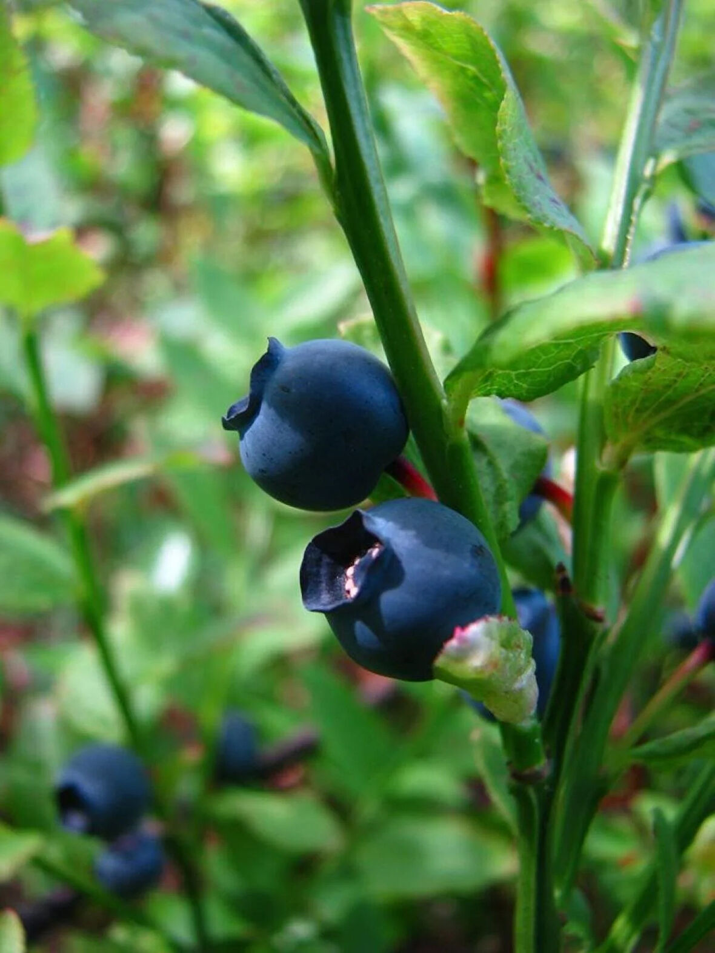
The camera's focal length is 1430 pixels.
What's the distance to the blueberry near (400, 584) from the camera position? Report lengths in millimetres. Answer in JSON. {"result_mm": 60}
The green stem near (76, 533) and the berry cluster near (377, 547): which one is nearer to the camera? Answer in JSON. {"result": "berry cluster"}
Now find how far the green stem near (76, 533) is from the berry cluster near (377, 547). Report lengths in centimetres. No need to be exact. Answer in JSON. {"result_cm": 5}
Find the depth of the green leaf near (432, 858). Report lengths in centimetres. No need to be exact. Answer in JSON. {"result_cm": 12}
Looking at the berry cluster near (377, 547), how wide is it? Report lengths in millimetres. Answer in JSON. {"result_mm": 12}
